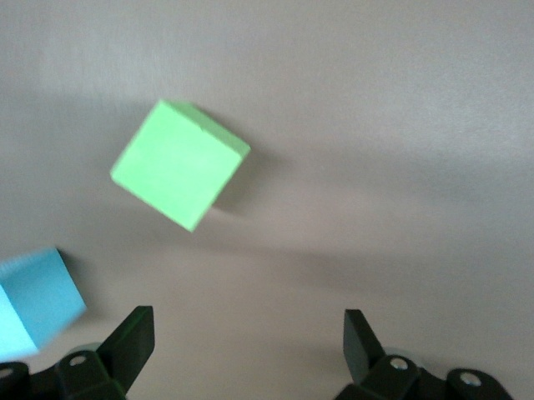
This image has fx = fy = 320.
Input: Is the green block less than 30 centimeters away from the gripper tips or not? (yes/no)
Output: yes
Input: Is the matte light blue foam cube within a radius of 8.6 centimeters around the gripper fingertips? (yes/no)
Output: no
